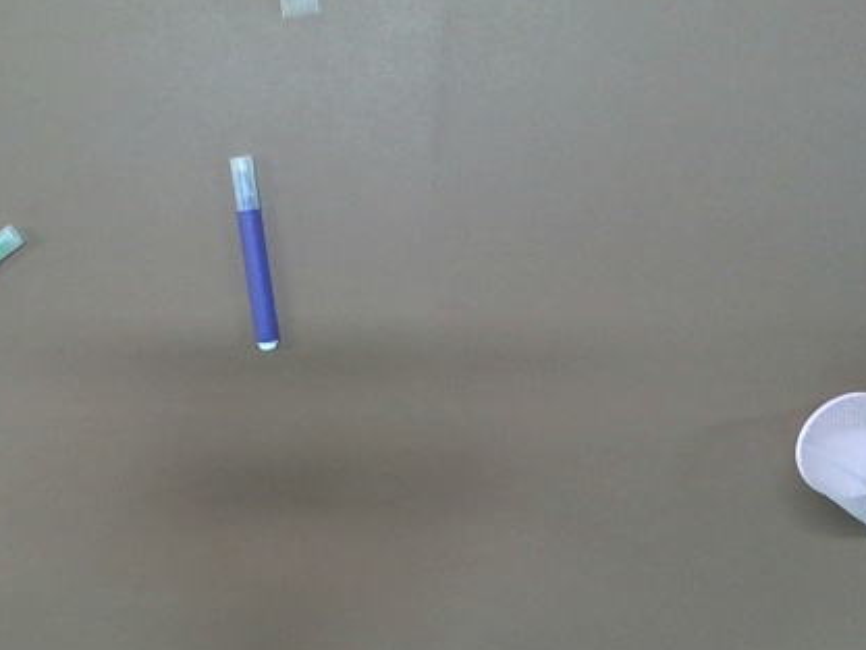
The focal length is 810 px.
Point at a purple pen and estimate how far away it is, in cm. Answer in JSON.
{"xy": [244, 173], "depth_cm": 53.2}
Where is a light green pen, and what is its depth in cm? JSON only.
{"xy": [5, 241], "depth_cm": 54.9}
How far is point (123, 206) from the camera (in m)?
0.546
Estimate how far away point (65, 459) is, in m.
0.600
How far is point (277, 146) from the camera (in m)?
0.530
